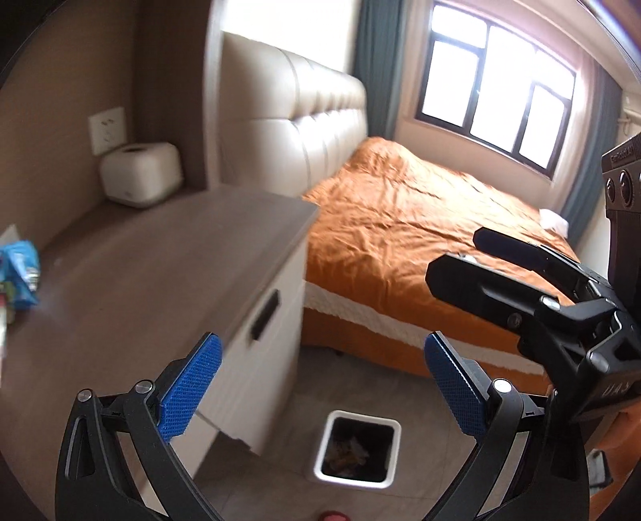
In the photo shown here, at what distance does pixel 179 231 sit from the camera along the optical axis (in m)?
0.291

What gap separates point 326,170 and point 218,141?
54.1cm

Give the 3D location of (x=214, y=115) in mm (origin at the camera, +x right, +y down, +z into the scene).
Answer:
(-176, -253, 322)

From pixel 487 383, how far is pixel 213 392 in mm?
246

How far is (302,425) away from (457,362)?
0.897m

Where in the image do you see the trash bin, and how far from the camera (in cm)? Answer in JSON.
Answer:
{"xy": [357, 453], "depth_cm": 66.5}

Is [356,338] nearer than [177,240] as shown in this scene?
No

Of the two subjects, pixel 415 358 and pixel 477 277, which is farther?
pixel 415 358

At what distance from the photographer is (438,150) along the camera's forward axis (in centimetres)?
190.3

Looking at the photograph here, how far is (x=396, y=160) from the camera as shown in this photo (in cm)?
140.2

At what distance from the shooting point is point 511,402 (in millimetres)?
53

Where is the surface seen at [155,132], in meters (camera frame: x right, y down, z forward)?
(-0.318, -0.263, 0.339)

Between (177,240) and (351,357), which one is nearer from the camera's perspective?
(177,240)

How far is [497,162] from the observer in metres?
1.720

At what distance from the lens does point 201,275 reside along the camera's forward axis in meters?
0.239

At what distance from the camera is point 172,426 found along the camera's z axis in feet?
0.200

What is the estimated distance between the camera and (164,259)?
0.248 meters

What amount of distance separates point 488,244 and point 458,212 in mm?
1169
